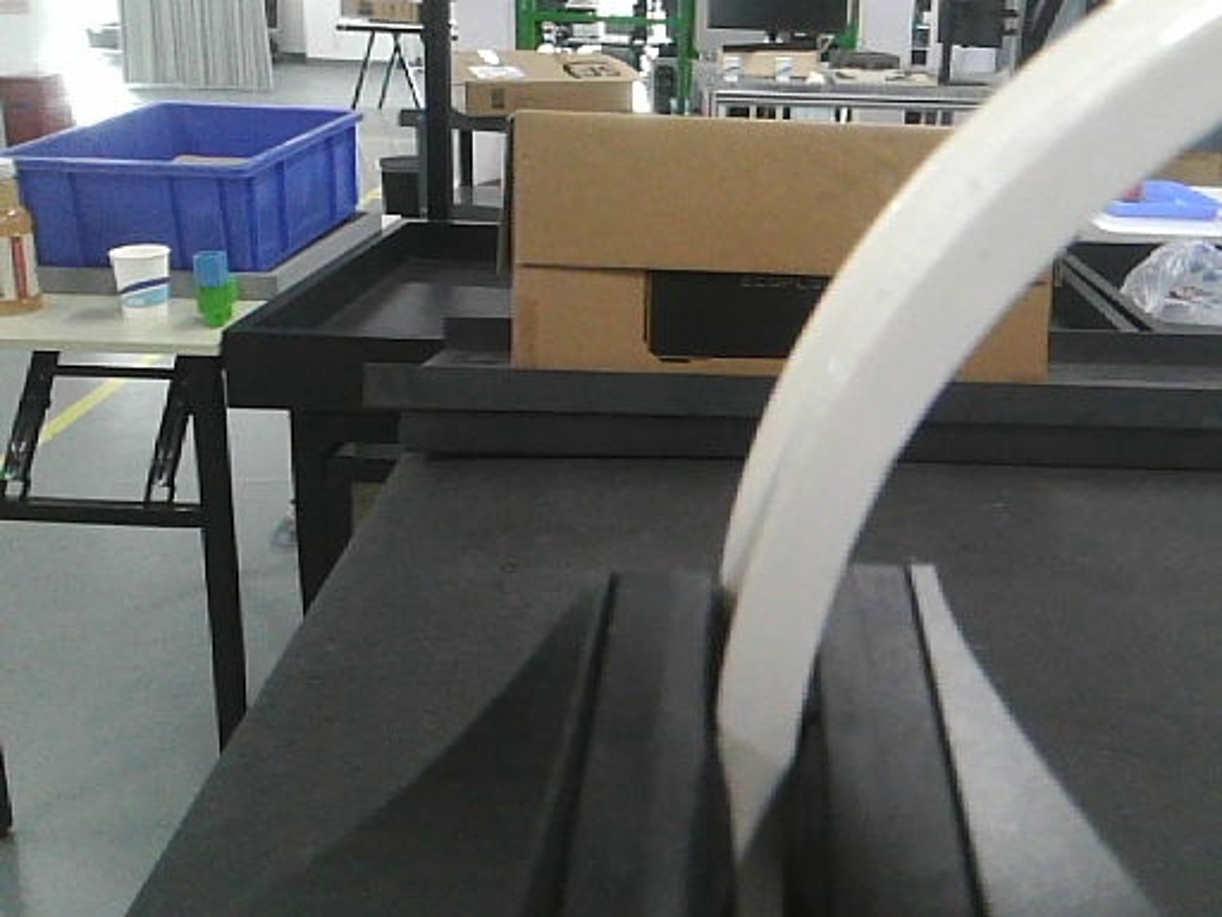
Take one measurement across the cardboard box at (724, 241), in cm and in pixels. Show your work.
Real span ≈ 21.8 cm
Edges: (720, 374), (728, 121)
Apparent span = √((728 − 720)² + (374 − 121)²) = 253 px
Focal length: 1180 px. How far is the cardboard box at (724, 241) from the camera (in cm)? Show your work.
Distance from the camera = focal length × real span ÷ apparent span = 1180 × 21.8 ÷ 253 = 101.7 cm
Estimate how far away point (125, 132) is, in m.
1.780
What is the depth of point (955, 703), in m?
0.085
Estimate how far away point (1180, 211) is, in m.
2.399
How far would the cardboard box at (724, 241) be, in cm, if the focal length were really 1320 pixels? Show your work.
Distance from the camera = focal length × real span ÷ apparent span = 1320 × 21.8 ÷ 253 = 113.7 cm
